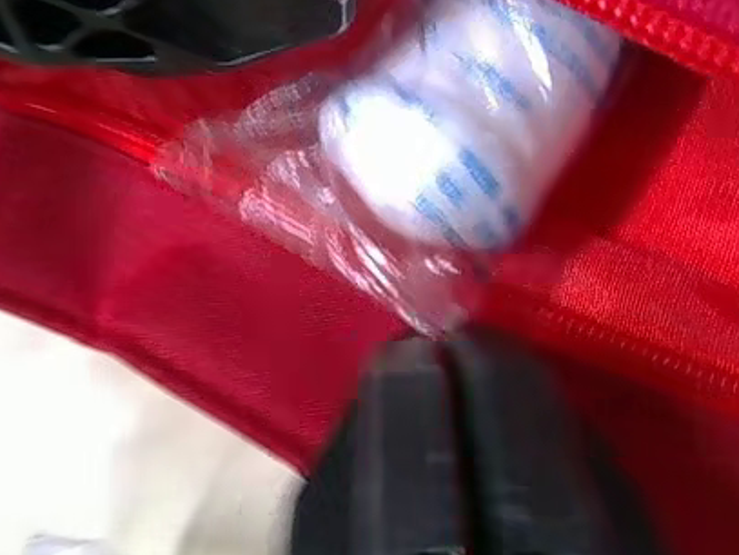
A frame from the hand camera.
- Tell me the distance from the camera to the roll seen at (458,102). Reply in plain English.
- Estimated at 93 millimeters.
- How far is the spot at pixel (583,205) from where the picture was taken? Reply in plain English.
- 104 millimeters, roughly.
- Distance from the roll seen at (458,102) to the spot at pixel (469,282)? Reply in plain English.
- Roughly 24 millimeters.
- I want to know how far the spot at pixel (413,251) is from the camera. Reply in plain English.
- About 98 millimeters from the camera.
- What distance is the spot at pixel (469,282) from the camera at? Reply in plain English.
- The depth is 99 millimeters.
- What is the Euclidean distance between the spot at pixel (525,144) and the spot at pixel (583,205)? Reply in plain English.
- 16 millimeters
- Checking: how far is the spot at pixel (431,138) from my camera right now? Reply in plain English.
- Its depth is about 92 millimeters.
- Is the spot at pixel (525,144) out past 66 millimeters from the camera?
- yes
